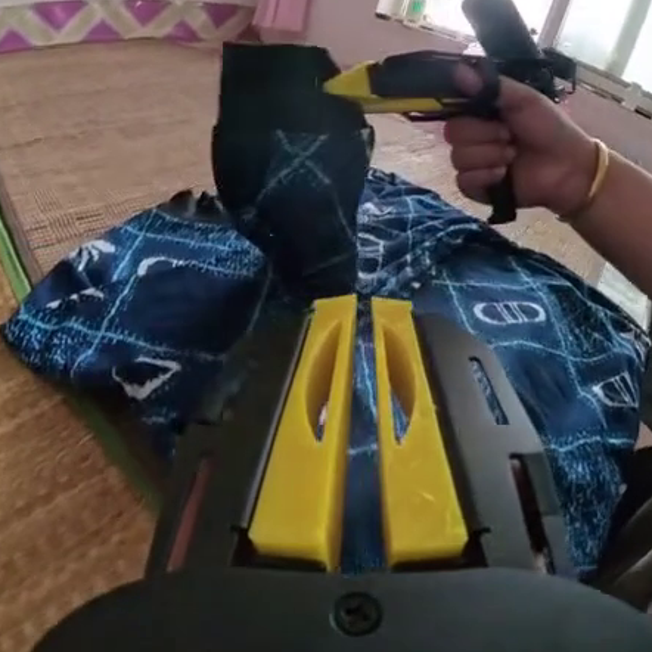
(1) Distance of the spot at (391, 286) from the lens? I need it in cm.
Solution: 50 cm
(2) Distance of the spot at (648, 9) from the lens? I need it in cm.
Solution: 113 cm
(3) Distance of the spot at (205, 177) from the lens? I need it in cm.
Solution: 67 cm
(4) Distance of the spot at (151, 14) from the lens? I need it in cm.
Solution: 181 cm
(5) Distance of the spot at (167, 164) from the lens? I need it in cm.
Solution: 69 cm
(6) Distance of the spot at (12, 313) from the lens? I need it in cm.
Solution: 37 cm
